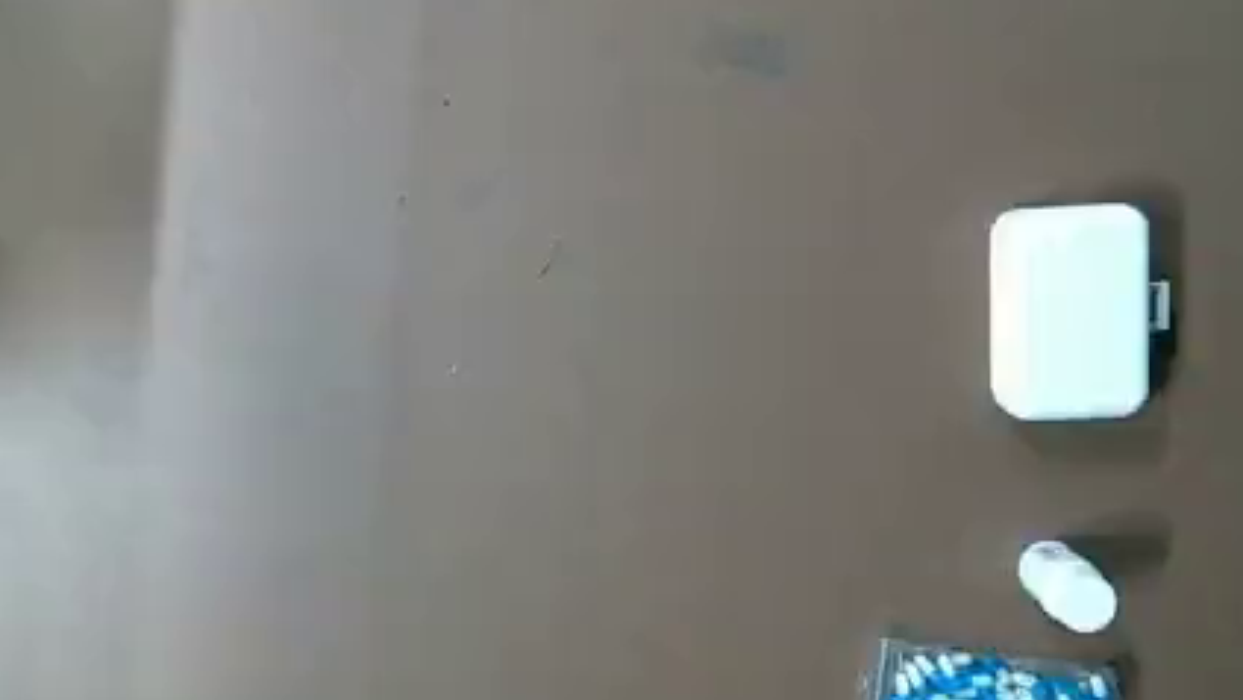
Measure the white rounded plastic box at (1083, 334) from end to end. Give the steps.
True size ≈ 11.0 cm
Edge pixels: (1081, 204), (1086, 422)
Size in the image = √((1086 - 1081)² + (422 - 204)²) = 218 px
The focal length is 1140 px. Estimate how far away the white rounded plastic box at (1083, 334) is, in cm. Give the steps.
Distance from the camera = focal length × true size / size in the image = 1140 × 11.0 / 218 = 57.5 cm
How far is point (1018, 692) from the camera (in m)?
0.62
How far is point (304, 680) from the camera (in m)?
0.64
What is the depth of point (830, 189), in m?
0.60
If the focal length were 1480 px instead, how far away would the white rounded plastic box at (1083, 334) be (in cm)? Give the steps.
Distance from the camera = focal length × true size / size in the image = 1480 × 11.0 / 218 = 74.7 cm
